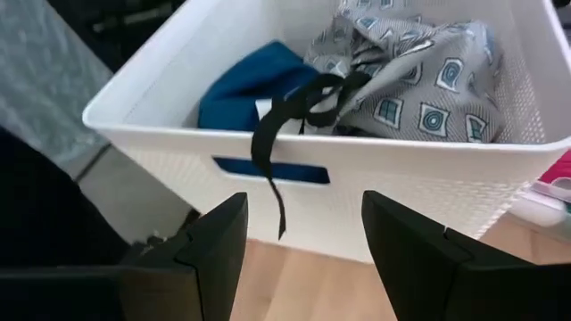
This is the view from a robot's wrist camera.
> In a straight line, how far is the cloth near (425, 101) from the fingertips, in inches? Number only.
4.0
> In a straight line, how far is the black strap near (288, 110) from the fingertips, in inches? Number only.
2.9
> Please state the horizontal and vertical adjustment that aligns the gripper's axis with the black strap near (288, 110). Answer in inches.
0.3 to the left / 0.9 up
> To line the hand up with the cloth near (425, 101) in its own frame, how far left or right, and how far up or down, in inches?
2.7 to the right / 1.2 up
